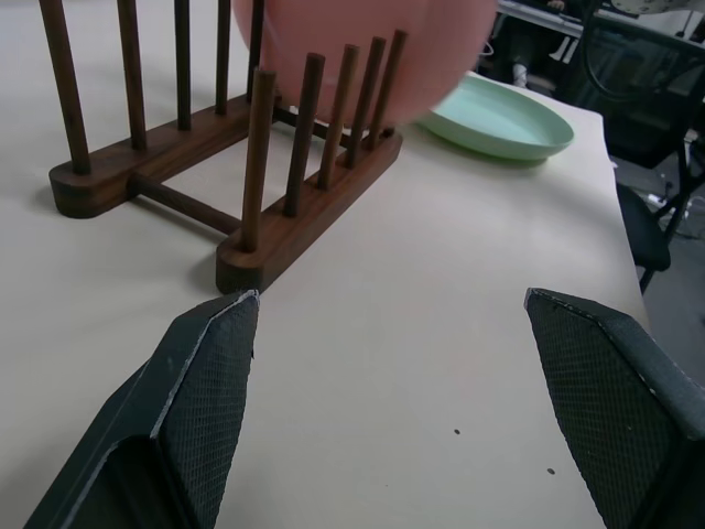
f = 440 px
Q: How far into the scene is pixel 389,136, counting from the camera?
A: 330 millimeters.
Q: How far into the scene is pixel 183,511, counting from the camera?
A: 62 millimeters.
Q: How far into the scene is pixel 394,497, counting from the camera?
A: 141 millimeters.
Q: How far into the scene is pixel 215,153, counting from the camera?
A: 290 millimeters.
